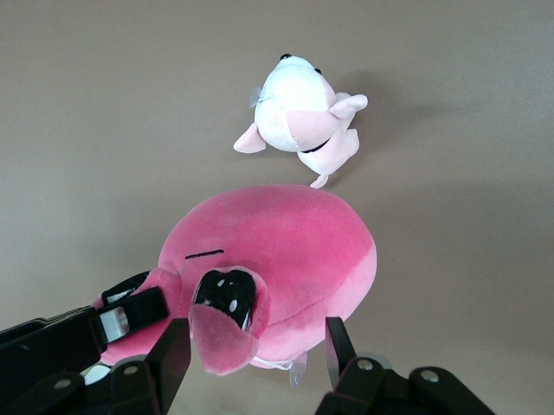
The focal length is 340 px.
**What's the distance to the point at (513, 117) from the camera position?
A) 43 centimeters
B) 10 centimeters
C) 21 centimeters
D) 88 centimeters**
A) 43 centimeters

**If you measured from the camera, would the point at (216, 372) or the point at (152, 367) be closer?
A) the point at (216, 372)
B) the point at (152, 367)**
B) the point at (152, 367)

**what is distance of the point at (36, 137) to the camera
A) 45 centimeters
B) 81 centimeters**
B) 81 centimeters

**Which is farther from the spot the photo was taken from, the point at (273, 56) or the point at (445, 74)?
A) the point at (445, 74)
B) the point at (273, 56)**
B) the point at (273, 56)

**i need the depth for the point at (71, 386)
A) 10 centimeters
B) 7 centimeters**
A) 10 centimeters

